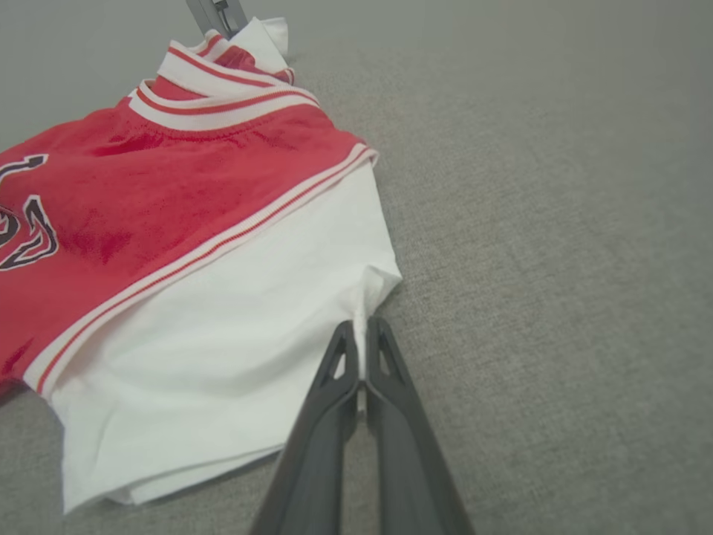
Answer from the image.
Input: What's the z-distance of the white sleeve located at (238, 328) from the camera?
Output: 124 mm.
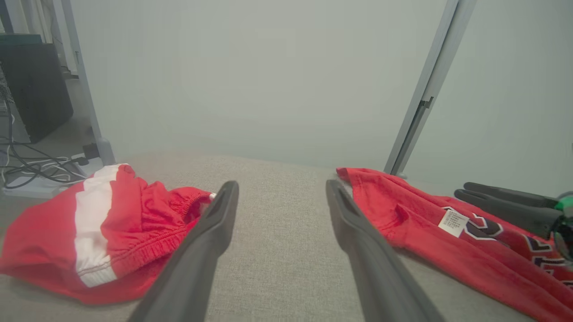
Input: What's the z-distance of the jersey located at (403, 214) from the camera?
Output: 303 mm.
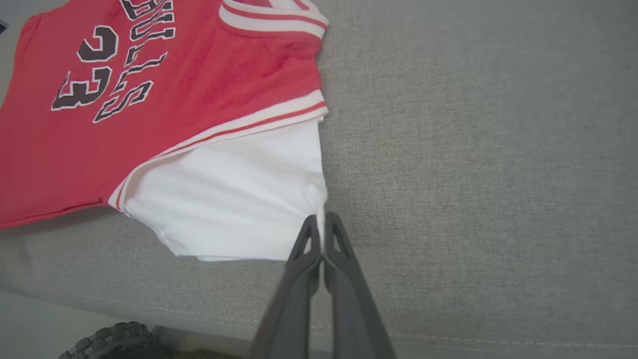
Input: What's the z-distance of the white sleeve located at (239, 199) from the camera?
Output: 149 mm.
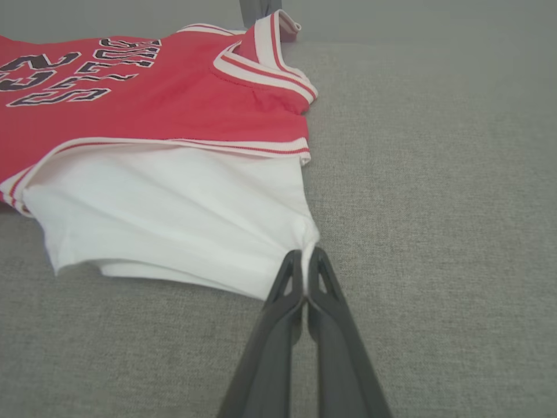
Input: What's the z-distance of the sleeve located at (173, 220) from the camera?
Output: 144 mm.
